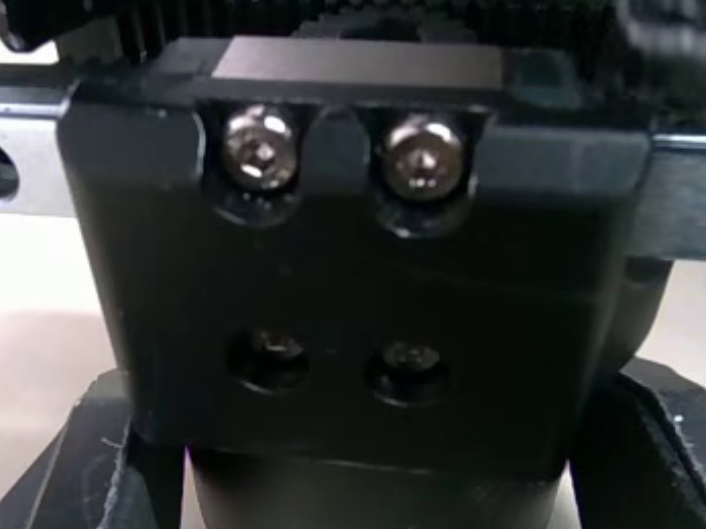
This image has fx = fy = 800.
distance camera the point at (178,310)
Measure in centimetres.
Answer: It's about 5.8 centimetres away.
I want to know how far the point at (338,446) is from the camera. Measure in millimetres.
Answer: Maybe 63 millimetres.
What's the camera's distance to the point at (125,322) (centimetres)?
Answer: Estimated at 5.9 centimetres.
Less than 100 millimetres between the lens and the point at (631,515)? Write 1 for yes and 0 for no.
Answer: 1
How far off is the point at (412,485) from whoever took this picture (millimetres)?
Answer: 70 millimetres or so.
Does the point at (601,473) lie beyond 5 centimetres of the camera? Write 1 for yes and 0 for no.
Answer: 1
